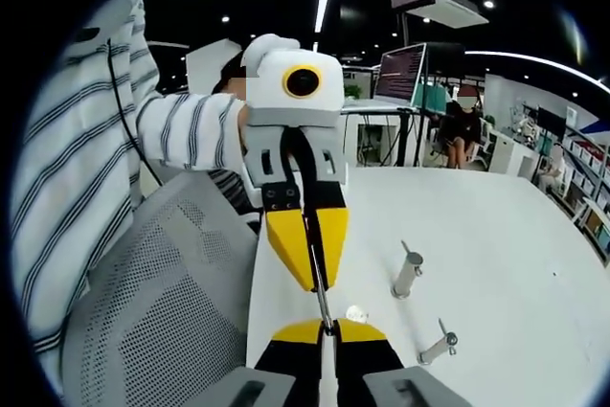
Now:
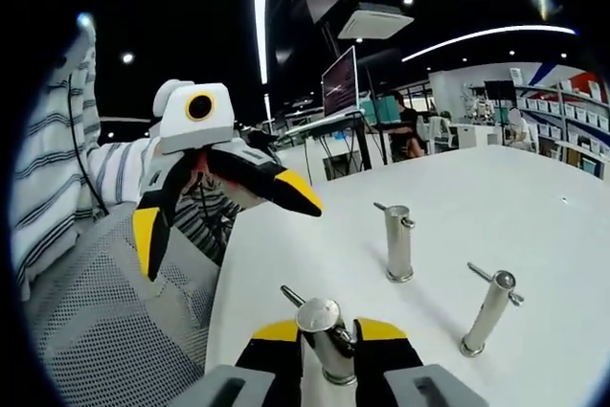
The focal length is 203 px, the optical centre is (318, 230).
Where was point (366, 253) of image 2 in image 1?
[382, 264]
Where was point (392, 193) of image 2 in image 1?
[414, 205]
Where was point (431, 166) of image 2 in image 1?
[458, 185]
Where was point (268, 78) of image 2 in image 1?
[323, 28]
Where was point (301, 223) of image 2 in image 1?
hidden
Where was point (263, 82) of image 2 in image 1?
[316, 31]
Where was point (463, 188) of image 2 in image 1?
[477, 225]
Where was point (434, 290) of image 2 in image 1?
[418, 313]
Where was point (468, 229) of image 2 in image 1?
[462, 271]
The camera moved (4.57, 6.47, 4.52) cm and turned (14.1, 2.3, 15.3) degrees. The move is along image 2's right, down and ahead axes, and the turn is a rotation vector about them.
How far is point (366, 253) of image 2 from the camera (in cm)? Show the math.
Match in image 1: (382, 264)
Lens distortion: small
Corrected for the turn = (382, 264) rotated by (-14.1, -2.3, -15.3) degrees = (391, 299)
Parallax in y = 299 − 253 = 46 px
Pixels from centre = 299 − 230 = 69 px
Depth = (focal length × move down − pixels from centre × move ahead) / parallax = (203 × 6.47 − 69 × 4.52) / 46 = (1313.41 − 311.88) / 46 = 1001.53 / 46 = 21.8 cm
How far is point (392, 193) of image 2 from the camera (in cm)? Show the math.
Match in image 1: (414, 205)
Lens distortion: too large to triangulate
Depth by eye ≈ 34.9 cm
